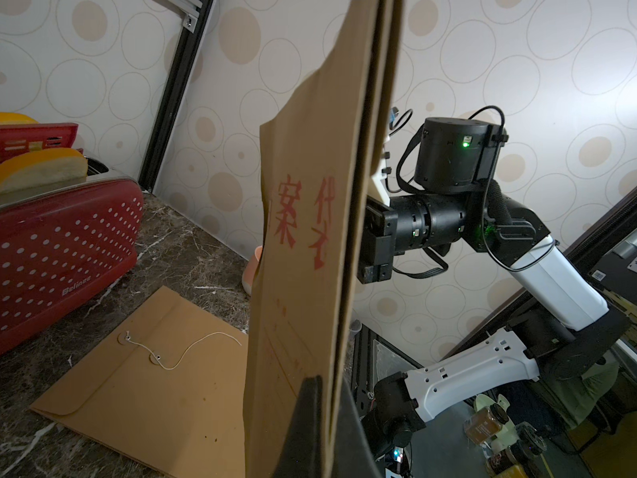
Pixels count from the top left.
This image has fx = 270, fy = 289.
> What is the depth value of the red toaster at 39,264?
31.6 cm
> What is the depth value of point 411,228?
26.7 cm
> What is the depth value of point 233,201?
76.6 cm
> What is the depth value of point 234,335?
53.6 cm
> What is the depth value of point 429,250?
29.9 cm
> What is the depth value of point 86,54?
47.9 cm
